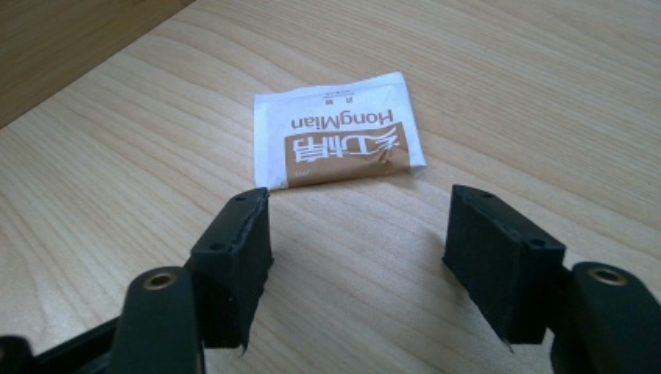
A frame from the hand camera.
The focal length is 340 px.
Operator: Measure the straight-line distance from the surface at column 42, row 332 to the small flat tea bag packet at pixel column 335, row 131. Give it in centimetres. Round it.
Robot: 11 cm
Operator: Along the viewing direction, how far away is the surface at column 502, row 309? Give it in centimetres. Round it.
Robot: 7 cm
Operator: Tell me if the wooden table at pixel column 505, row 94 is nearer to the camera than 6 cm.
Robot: no
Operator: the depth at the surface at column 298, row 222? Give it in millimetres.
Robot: 114 mm
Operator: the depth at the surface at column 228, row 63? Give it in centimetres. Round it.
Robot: 16 cm
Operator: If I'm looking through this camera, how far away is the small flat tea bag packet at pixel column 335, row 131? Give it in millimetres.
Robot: 125 mm
